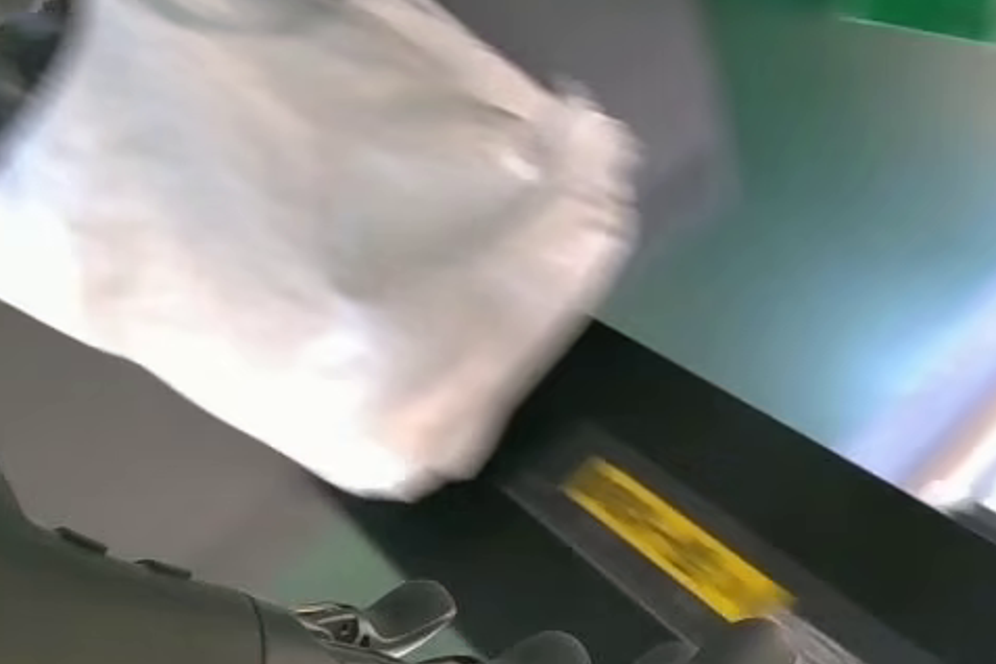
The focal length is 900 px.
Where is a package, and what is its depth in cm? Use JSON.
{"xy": [293, 203], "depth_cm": 26.1}
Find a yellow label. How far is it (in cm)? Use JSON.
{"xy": [602, 487], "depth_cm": 35.0}
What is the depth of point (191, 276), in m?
0.277
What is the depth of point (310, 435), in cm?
31.5
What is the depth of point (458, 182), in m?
0.280
